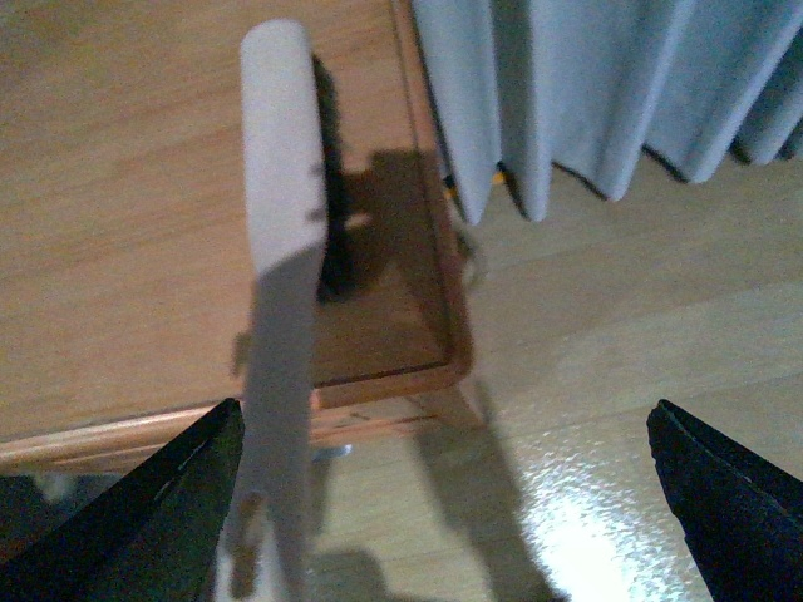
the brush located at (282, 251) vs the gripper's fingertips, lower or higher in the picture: Higher.
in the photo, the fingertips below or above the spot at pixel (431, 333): Below.
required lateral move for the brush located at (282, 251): Left.
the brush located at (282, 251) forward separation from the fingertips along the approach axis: 0.112 meters.
